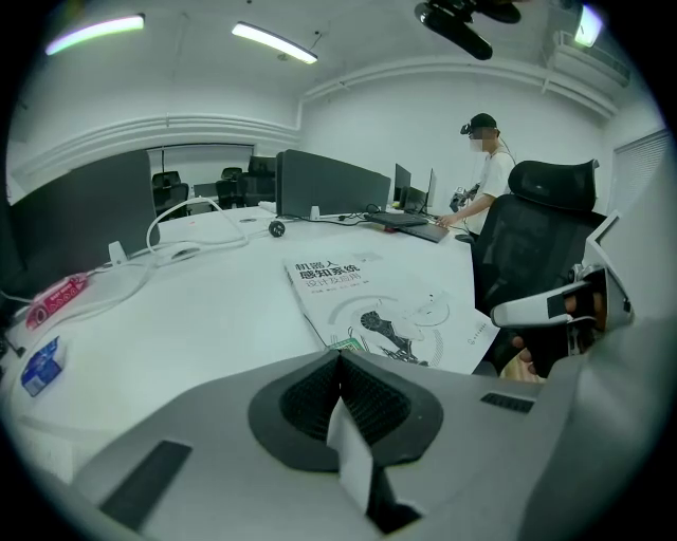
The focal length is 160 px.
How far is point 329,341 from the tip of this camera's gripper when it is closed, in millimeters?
26

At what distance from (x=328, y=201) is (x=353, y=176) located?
0.655 feet

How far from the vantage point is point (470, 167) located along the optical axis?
146.3 cm

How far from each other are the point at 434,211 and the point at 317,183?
2.04 metres

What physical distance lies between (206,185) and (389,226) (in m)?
3.31

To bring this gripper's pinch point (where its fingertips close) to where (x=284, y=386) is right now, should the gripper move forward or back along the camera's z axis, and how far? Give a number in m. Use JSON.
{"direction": "back", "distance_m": 0.050}

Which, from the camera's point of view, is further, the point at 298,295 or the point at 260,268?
the point at 260,268

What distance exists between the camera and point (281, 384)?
62 millimetres

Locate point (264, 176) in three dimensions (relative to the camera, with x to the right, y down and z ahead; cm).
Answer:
(-61.9, -80.5, 116.3)

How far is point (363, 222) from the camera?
0.69 m

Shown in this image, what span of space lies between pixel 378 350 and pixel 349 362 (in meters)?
0.04

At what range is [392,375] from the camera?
0.07 meters

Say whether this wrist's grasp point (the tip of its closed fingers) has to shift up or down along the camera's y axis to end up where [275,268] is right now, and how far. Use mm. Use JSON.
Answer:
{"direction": "up", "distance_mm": 58}

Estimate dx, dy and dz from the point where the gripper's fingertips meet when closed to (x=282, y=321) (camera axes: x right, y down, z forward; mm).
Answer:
(-65, -2, 45)

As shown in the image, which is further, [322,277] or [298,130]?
[298,130]

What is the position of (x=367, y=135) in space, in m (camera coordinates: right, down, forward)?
(0.476, -2.223, 2.112)

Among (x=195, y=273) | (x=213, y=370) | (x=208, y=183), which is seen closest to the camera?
(x=213, y=370)

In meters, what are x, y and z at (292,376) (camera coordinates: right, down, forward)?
(-0.023, 0.052, 0.069)

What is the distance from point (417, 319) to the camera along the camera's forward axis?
156 mm

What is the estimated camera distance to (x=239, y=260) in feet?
0.88

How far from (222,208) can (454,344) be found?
296.6cm

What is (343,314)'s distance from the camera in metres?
0.16

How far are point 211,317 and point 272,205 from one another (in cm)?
86.7

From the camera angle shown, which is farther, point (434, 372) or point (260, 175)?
point (260, 175)

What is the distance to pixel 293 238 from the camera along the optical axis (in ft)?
1.33

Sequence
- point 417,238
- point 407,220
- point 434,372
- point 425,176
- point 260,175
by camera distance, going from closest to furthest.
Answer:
1. point 434,372
2. point 417,238
3. point 407,220
4. point 260,175
5. point 425,176

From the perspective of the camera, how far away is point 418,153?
179.7cm
